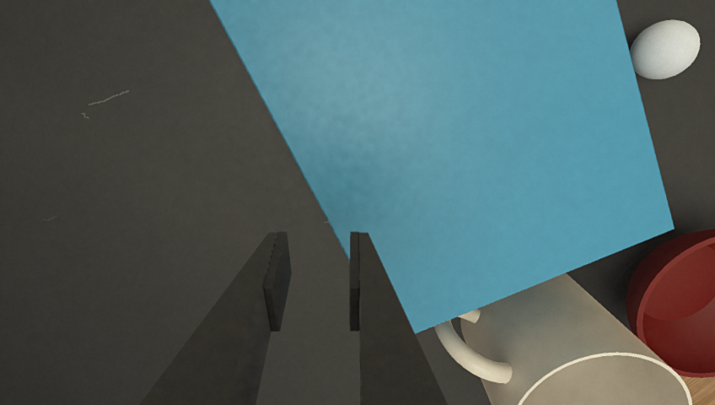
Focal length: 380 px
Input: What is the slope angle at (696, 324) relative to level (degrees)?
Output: 49°.
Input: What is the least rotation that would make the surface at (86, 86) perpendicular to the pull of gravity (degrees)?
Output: 0°.
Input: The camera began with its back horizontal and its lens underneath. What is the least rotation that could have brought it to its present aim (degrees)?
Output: 17°.
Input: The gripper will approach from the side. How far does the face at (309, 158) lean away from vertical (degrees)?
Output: 90°.
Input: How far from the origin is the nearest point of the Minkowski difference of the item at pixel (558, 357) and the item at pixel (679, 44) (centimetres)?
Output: 12.6 cm.
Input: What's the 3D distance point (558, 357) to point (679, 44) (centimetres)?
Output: 16.9 cm.
